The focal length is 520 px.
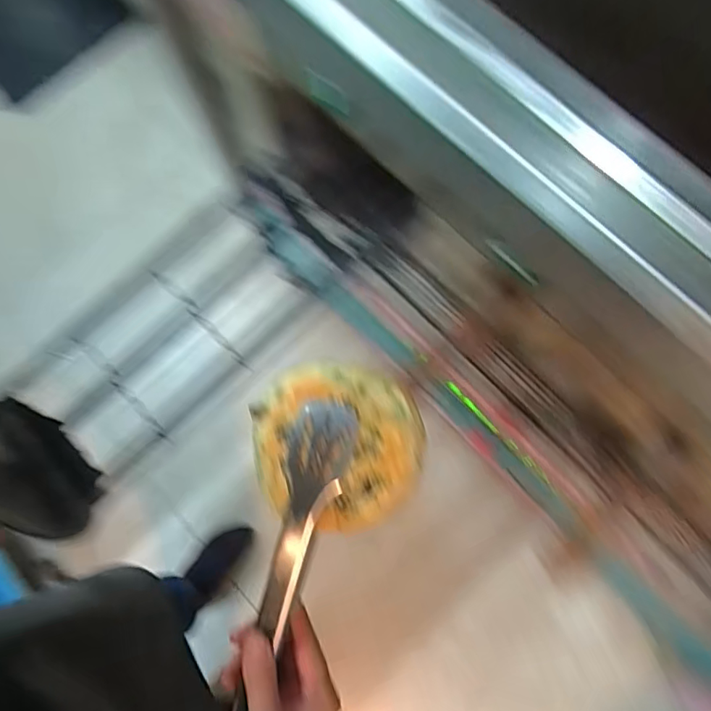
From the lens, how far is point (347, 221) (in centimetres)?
62.3

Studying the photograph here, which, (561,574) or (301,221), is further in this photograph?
(561,574)

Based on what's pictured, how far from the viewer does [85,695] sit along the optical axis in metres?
0.552

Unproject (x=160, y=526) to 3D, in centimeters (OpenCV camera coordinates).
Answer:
(-42.7, 37.4, 113.1)

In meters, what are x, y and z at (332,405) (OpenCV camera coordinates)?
(-0.015, 0.033, 0.337)

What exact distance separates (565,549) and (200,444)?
80.4cm

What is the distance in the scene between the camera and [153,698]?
0.632m

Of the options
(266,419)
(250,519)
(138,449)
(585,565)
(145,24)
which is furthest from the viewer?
(145,24)

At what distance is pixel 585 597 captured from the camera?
100.0 cm

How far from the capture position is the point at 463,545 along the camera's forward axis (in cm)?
109.0

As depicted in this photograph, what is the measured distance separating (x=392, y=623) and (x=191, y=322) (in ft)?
2.829

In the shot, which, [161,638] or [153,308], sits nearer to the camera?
[153,308]

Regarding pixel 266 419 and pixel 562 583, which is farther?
pixel 562 583

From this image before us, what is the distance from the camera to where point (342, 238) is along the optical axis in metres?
0.621

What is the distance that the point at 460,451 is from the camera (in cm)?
105.6

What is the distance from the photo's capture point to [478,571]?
1079 mm

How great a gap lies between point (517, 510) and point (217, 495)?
0.642 m

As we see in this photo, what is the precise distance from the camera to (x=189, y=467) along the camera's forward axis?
1.174 metres

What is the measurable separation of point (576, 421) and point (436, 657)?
77.1 cm

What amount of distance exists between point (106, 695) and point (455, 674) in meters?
0.736

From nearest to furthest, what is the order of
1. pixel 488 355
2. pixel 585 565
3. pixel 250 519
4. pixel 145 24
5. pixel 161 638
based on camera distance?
1. pixel 488 355
2. pixel 161 638
3. pixel 585 565
4. pixel 250 519
5. pixel 145 24

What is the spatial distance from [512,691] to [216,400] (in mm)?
900

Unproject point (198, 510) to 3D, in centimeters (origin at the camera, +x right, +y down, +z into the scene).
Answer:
(-34.7, 34.2, 114.0)
